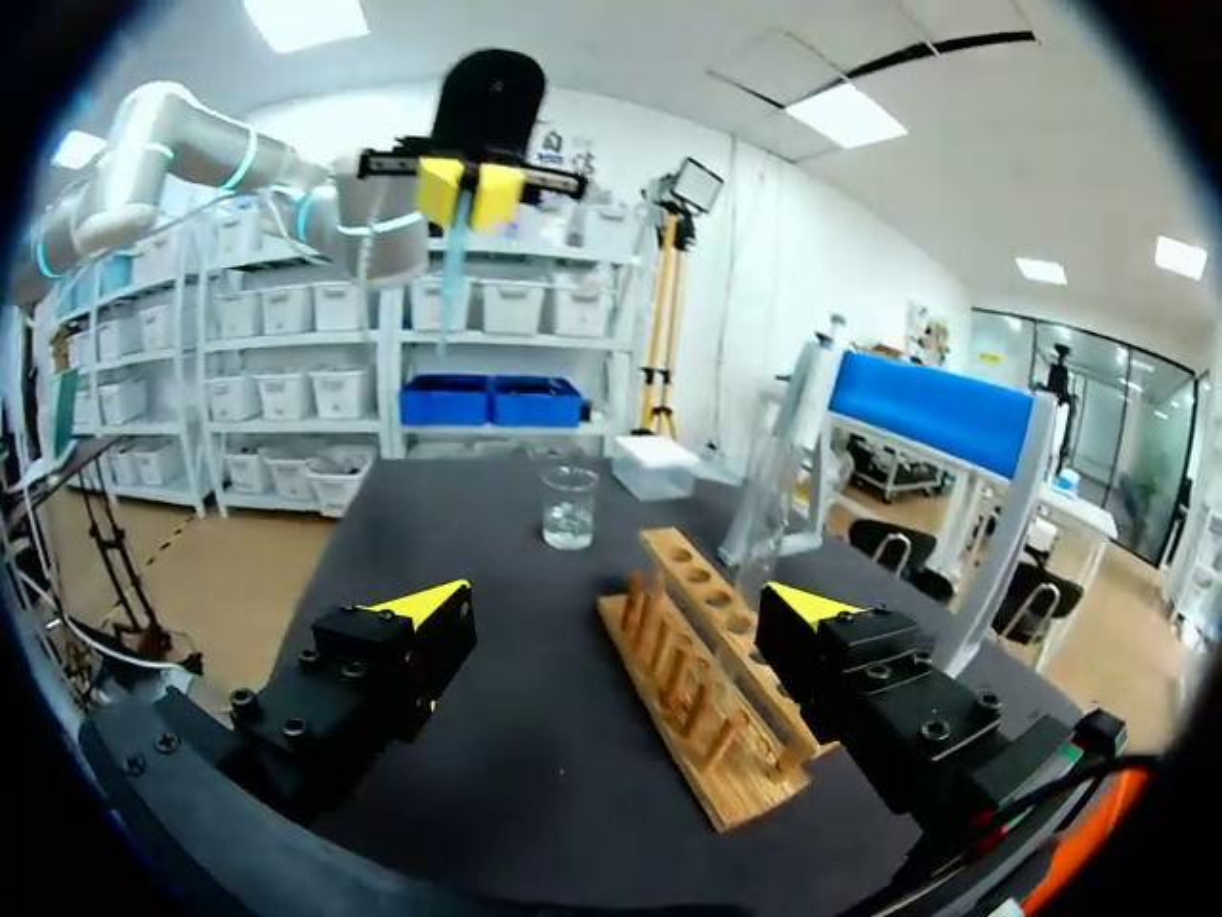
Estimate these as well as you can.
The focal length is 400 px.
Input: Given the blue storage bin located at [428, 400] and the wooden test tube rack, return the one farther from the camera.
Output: blue storage bin
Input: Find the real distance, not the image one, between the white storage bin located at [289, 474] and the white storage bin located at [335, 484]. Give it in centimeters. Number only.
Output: 35.8
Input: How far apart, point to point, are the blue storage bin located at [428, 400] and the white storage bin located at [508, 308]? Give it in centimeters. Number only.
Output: 54.1
